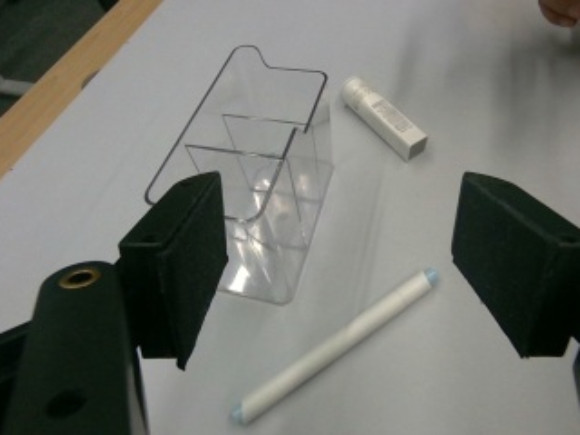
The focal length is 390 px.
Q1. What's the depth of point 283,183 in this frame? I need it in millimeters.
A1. About 203 millimeters from the camera.

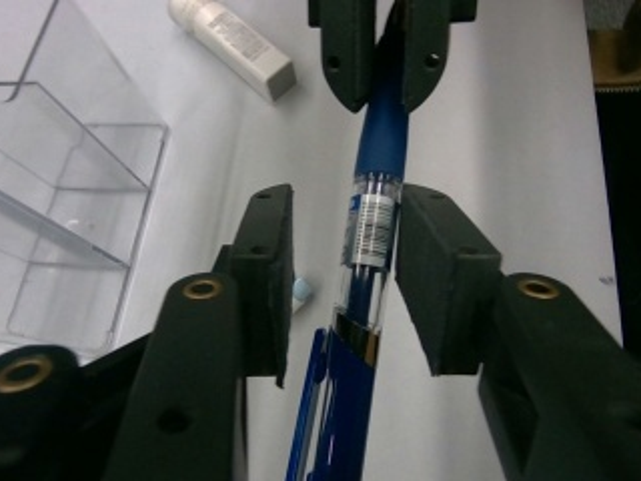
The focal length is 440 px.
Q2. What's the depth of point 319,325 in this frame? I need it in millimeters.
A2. About 186 millimeters from the camera.

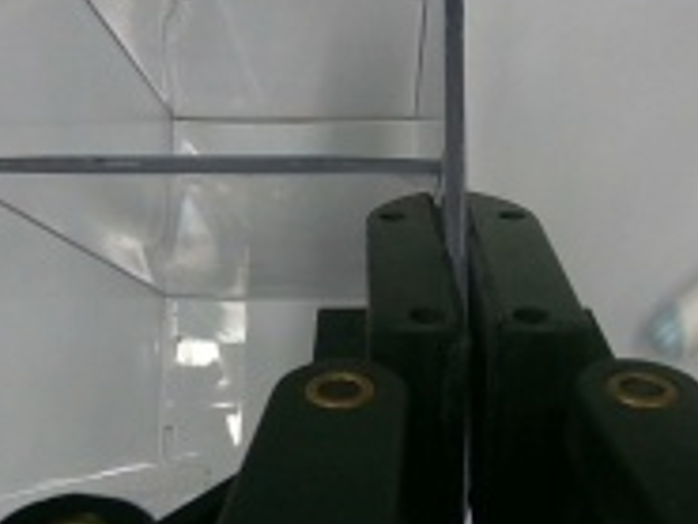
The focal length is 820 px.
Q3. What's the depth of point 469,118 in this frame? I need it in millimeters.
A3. About 232 millimeters from the camera.

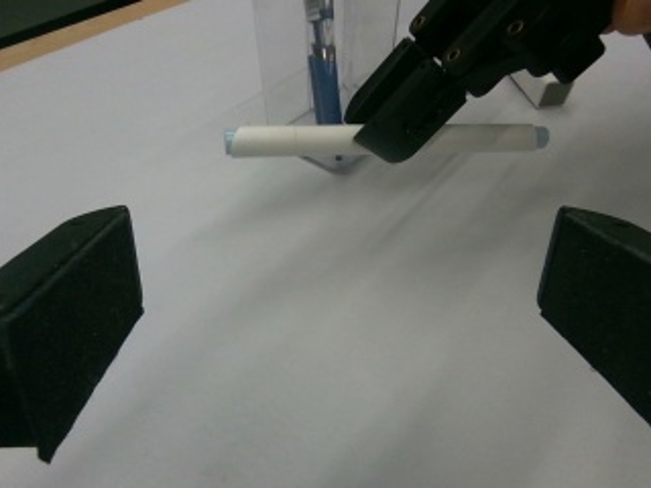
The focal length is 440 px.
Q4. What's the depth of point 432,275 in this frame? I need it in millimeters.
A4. About 206 millimeters from the camera.

